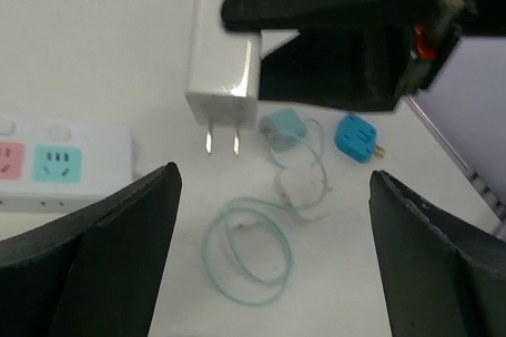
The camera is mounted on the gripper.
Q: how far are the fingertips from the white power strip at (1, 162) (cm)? 28.3 centimeters.
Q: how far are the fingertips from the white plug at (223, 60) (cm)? 5.1 centimeters.
